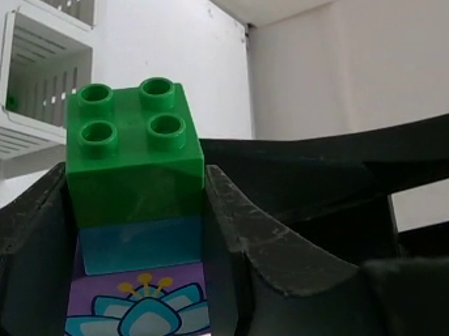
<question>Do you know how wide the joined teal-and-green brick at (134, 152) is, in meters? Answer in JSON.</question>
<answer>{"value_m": 0.031}</answer>
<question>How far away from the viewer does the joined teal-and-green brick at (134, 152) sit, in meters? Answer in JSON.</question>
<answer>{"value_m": 0.120}</answer>
